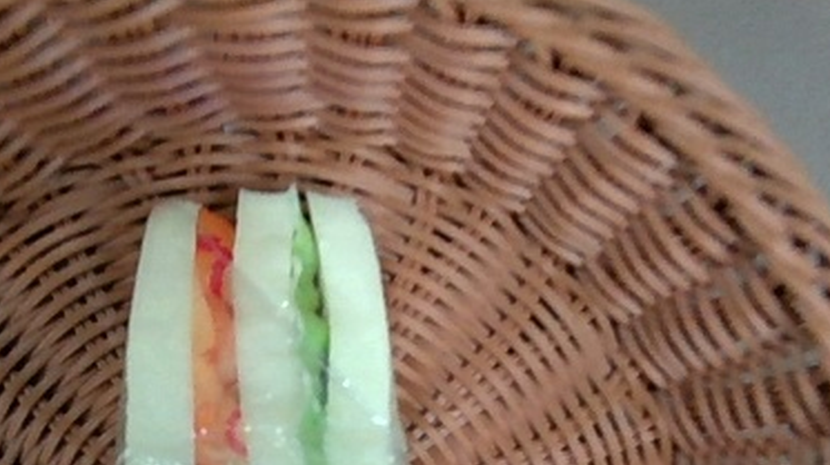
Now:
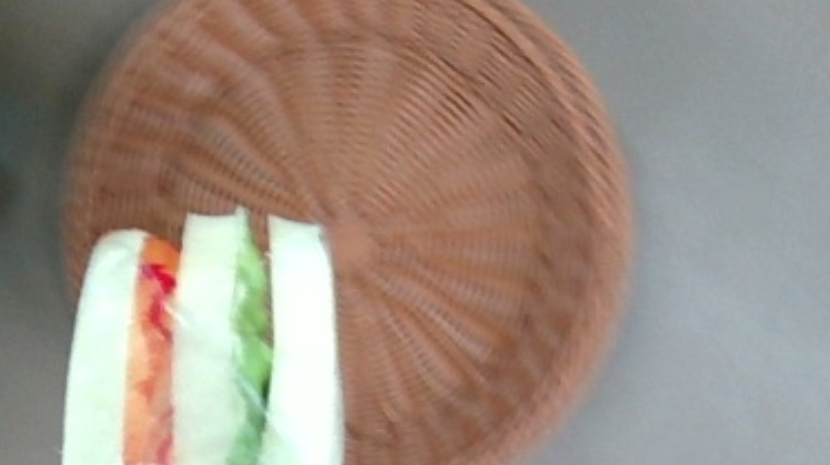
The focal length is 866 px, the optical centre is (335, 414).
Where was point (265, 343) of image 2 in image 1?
moved
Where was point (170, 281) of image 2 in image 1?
moved
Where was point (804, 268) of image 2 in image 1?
out of view
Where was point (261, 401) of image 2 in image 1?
moved
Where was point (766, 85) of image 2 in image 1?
out of view
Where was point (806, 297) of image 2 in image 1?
out of view
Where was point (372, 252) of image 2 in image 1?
out of view
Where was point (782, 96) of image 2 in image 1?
out of view
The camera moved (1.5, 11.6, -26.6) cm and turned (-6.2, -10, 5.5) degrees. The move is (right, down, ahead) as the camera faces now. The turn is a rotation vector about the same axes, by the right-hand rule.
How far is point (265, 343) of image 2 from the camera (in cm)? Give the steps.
Match in image 1: it moved, so can't triangulate
Depth by eye ≈ 16.5 cm
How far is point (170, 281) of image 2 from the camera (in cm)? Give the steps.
Match in image 1: it moved, so can't triangulate
Depth by eye ≈ 16.1 cm
